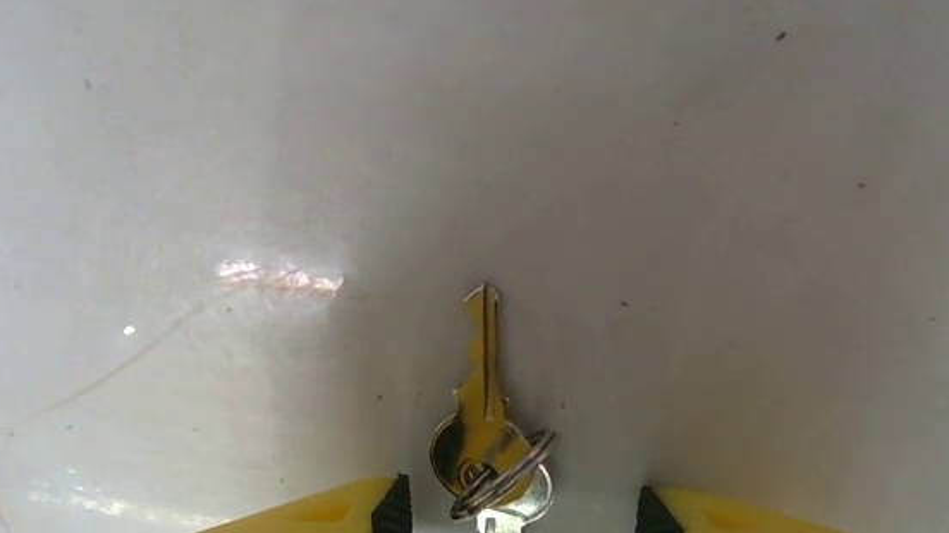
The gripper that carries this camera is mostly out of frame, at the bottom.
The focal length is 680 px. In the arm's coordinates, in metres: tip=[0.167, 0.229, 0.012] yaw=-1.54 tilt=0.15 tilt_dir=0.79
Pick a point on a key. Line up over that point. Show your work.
Key: at (477, 373)
Spot straight below the gripper: (528, 513)
Error right in the image ≈ -0.006 m
Error up in the image ≈ 0.022 m
Image right, in the arm's axes = (cos(yaw), sin(yaw)) = (cos(-1.54), sin(-1.54)) = (0.031, -1.000)
Image up, in the arm's axes = (-sin(yaw), cos(yaw)) = (1.000, 0.031)
Move = error right × image right + error up × image up = -0.006 × (0.031, -1.000) + 0.022 × (1.000, 0.031) = (0.022, 0.007) m
Target = tip + move = (0.167, 0.229) + (0.022, 0.007) = (0.189, 0.236) m
Length of the move = √(0.022² + 0.007²) = 0.023 m
Lined up to begin with (within 0.02 m)? 0.023 ≥ 0.02, so no
